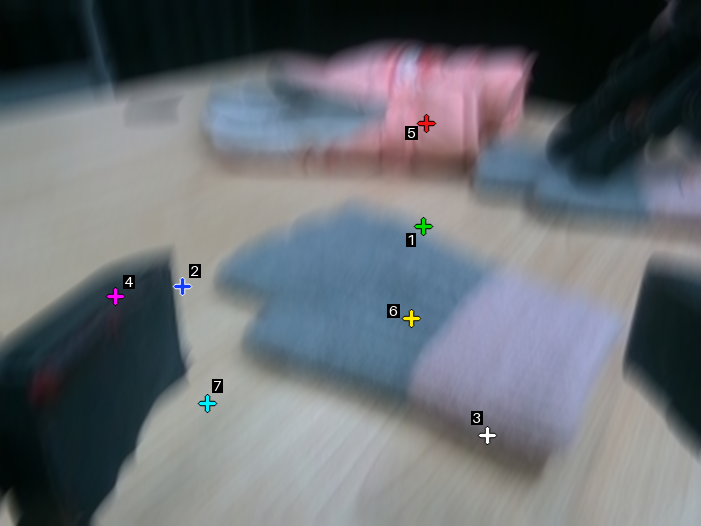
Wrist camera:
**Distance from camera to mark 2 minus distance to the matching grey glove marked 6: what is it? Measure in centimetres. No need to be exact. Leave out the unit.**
4

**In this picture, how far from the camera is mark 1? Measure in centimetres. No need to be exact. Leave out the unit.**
27

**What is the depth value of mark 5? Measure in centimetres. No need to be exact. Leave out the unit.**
31

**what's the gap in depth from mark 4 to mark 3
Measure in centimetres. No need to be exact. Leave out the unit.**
7

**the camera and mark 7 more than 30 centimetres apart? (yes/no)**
No

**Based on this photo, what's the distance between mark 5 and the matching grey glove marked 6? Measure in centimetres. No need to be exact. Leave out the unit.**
17

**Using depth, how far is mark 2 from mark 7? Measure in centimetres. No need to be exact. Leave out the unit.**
7

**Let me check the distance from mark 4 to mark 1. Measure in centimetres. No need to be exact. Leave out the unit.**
21

